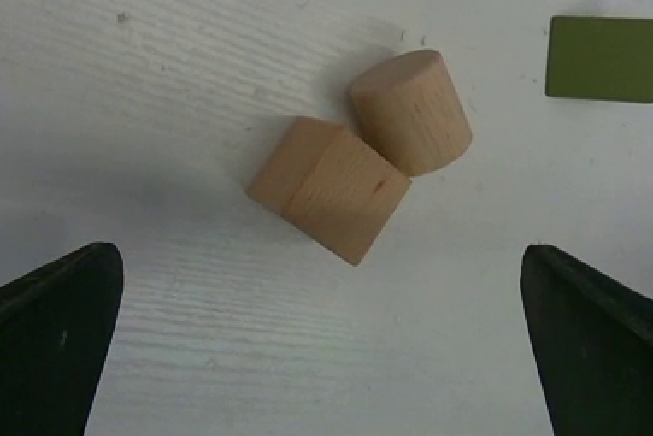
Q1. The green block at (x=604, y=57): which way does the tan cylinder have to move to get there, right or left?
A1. right

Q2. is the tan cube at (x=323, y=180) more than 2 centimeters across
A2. yes

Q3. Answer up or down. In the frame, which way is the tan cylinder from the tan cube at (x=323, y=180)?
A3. up

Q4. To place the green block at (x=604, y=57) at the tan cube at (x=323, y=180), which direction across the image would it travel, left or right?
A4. left

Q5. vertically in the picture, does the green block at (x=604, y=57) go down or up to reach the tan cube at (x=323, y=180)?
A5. down

